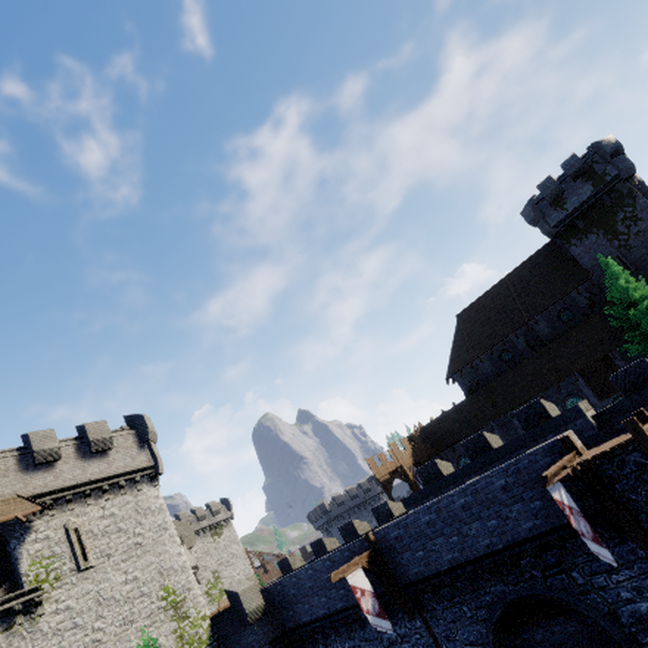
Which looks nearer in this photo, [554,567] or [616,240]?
[554,567]

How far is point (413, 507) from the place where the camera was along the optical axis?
78.9 ft

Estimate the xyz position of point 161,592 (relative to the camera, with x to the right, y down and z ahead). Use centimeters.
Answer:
(-880, 1455, 2330)

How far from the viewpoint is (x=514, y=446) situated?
826 inches

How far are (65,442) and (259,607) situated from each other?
566 inches

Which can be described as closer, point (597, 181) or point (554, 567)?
point (554, 567)

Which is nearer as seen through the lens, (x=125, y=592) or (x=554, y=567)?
(x=554, y=567)

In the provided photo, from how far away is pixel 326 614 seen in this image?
22926mm

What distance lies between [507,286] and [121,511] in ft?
131

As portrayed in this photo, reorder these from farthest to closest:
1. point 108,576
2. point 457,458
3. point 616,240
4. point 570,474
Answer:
1. point 457,458
2. point 616,240
3. point 108,576
4. point 570,474

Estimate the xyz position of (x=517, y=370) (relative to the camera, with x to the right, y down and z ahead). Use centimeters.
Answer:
(1710, 442, 4334)

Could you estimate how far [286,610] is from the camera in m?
24.8

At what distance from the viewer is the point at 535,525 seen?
16.9m

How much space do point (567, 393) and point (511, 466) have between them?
2560cm

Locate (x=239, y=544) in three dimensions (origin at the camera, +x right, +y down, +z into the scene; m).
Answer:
(-12.07, 31.40, 62.92)

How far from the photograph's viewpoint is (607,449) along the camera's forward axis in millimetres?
14391

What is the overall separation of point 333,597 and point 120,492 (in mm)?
13302

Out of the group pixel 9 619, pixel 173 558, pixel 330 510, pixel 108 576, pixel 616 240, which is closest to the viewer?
pixel 9 619

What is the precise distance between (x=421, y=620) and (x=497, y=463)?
7877 mm

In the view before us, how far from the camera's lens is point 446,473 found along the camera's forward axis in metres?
23.9

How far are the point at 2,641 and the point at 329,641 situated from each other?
15.7 meters

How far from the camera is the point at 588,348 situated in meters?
39.0

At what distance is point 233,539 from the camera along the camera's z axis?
62.8m
